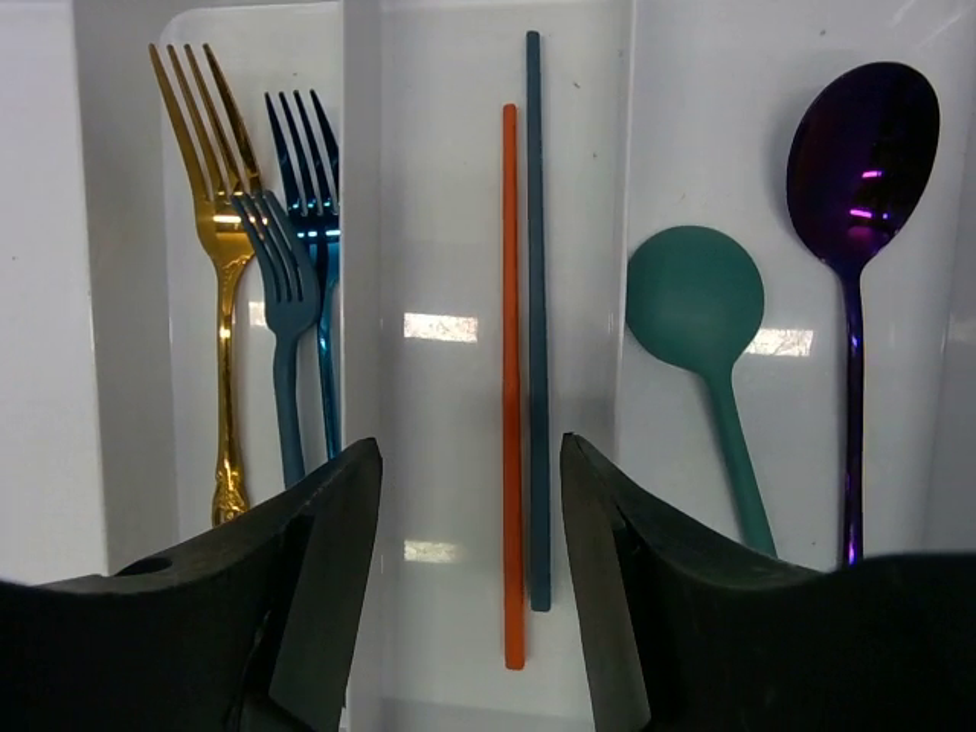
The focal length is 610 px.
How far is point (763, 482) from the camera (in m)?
0.186
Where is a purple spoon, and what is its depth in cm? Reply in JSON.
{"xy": [856, 199], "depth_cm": 16.1}
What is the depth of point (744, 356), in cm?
18.3
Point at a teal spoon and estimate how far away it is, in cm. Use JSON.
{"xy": [705, 327], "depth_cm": 17.6}
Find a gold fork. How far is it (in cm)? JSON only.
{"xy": [223, 288], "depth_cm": 20.1}
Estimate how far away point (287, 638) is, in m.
0.079
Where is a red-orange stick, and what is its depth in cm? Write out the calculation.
Location: (511, 382)
Edges: (506, 106), (516, 670)
Span in the image = sqrt((516 - 506)^2 + (670 - 106)^2) = 564 px
Real span ≈ 18.3 cm
Distance from the camera = focal length * real span / span in the image = 610 * 18.3 / 564 = 19.8 cm
